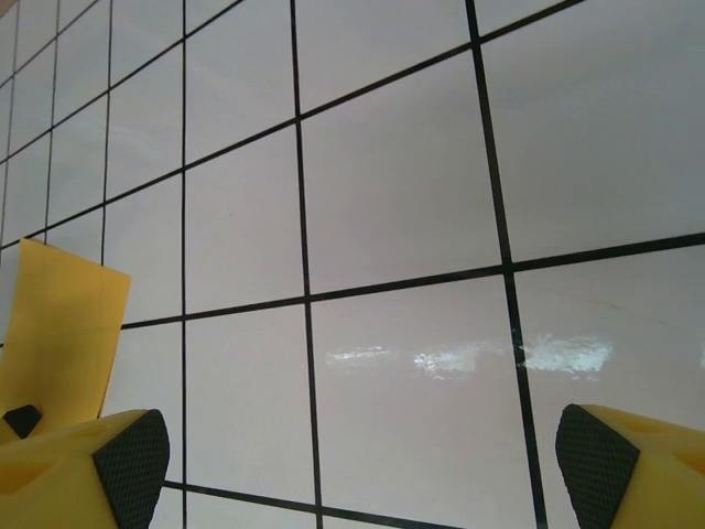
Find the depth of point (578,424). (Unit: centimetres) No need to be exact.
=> Looks like 8 centimetres.
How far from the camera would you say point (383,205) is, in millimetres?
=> That's 204 millimetres.
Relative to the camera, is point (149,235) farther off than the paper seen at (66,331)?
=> No.
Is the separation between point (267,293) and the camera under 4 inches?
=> No.
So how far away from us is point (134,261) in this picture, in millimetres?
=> 310 millimetres from the camera.
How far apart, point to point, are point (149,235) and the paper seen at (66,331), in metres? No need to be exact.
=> About 0.13 metres, straight-line.
